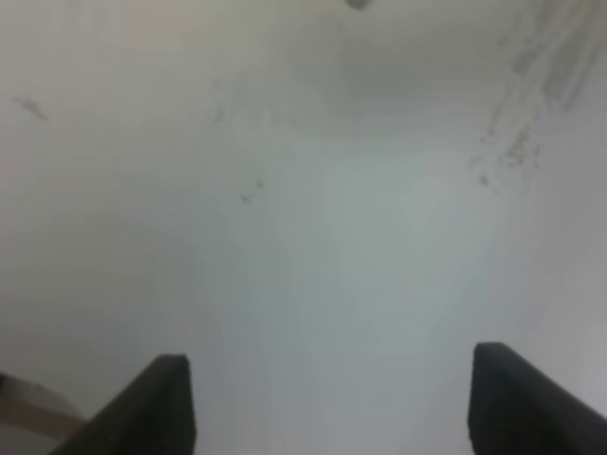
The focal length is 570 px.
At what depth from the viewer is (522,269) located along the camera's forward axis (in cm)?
32.6

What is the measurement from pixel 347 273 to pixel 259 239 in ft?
0.171

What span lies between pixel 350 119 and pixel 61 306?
6.94 inches

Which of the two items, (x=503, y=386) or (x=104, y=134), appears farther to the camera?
(x=104, y=134)

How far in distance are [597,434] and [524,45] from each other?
267 millimetres

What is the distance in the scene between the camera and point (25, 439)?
0.303m

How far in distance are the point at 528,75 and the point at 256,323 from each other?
19.7 cm

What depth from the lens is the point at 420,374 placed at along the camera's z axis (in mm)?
329

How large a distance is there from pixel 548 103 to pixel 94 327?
0.268 metres

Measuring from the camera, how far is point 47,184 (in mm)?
282

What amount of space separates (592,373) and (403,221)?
153 millimetres

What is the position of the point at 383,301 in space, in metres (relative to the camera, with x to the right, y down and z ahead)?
(0.045, 0.040, 0.318)

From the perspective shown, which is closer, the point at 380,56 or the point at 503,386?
the point at 503,386

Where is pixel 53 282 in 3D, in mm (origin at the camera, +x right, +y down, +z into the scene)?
(-125, 26, 291)

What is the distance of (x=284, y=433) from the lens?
0.323 metres

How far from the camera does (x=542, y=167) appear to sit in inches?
12.49

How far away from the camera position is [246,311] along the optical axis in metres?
0.307

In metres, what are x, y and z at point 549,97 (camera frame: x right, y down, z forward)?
(0.133, -0.072, 0.311)

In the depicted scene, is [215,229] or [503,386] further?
[215,229]

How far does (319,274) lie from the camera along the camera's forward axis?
12.20 inches

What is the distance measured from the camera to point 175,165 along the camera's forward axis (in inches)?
11.37
